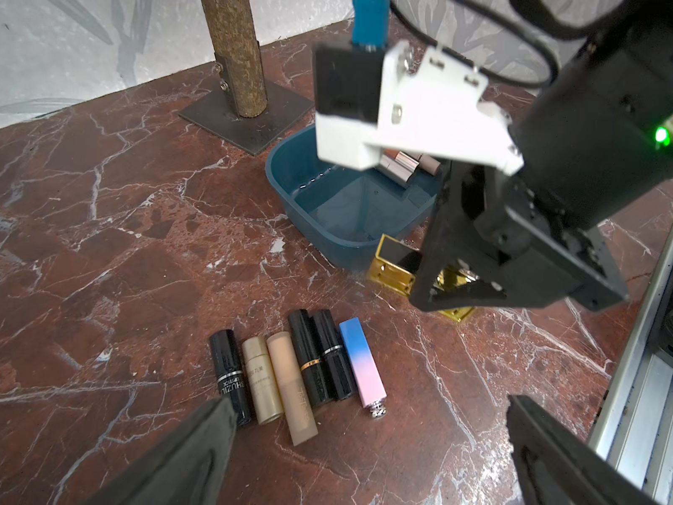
tool tip to the dark metal plate at (x=247, y=132): 412 millimeters
